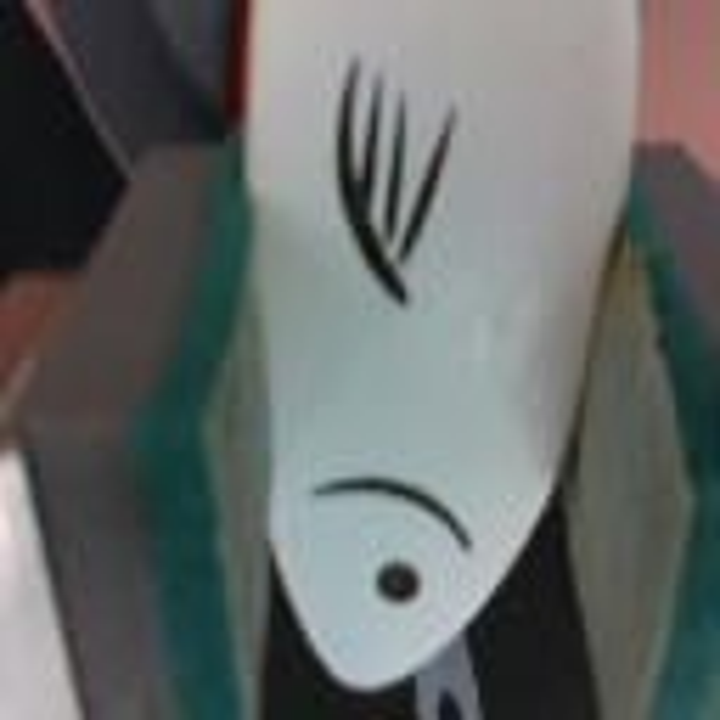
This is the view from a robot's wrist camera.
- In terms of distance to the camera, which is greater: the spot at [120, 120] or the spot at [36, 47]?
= spot at [36, 47]
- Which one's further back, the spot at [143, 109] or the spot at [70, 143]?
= spot at [70, 143]
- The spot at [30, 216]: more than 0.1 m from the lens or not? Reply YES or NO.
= YES
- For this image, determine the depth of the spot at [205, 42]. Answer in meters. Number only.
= 0.193
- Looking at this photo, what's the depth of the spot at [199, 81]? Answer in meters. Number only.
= 0.197
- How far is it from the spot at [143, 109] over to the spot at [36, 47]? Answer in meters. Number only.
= 0.045
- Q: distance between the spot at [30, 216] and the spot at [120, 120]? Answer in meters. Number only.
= 0.063
